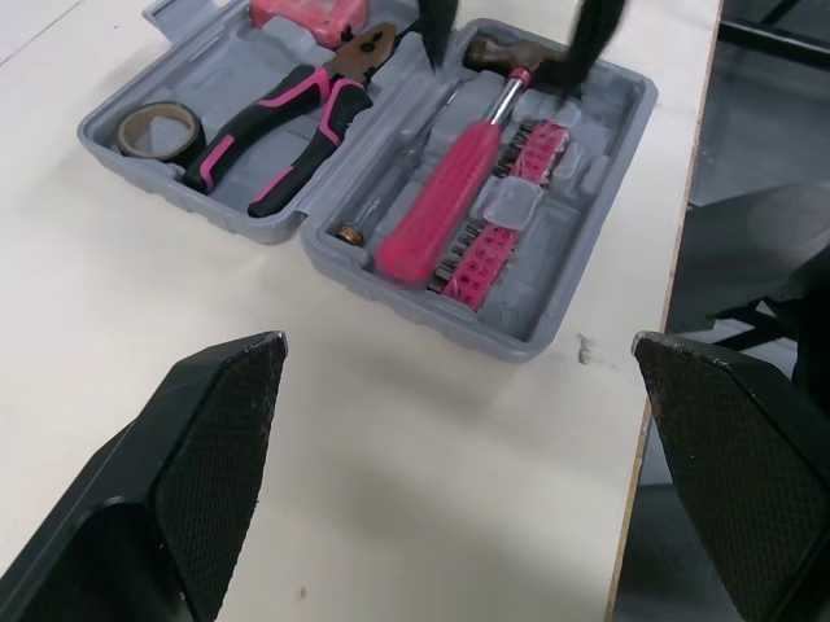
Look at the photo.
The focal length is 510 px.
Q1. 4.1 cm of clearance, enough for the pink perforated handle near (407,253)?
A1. Yes.

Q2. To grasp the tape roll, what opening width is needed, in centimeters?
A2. 4.3

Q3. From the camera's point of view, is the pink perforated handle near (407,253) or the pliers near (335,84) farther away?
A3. pliers

